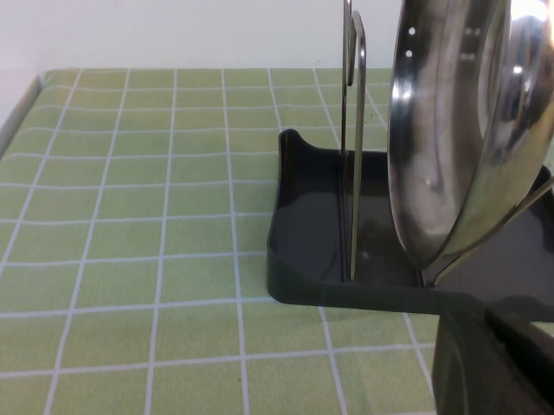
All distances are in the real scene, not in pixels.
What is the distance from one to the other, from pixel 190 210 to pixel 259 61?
0.840 ft

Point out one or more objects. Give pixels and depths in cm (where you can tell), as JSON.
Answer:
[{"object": "dark tray", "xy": [312, 259], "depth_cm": 35.2}, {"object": "lid", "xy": [459, 148]}]

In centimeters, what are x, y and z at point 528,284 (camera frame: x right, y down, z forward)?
(16.2, 4.5, 33.5)

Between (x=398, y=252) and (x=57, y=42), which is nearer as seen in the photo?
(x=398, y=252)

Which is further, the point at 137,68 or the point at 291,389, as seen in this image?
the point at 137,68

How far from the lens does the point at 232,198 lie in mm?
397

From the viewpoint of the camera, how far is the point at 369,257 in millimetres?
355

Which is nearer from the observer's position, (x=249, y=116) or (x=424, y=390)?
(x=424, y=390)

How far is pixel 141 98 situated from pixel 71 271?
24.1cm

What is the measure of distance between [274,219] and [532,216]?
18.8cm

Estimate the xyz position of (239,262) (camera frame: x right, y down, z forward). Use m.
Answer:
(-0.023, 0.032, 0.343)

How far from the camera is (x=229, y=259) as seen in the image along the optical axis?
345mm

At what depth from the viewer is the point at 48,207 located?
1.275ft

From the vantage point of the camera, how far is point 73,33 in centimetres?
54.5

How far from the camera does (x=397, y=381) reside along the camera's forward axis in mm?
274

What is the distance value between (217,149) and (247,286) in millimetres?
164

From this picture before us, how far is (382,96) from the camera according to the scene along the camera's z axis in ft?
1.73

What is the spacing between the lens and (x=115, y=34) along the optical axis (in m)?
0.55
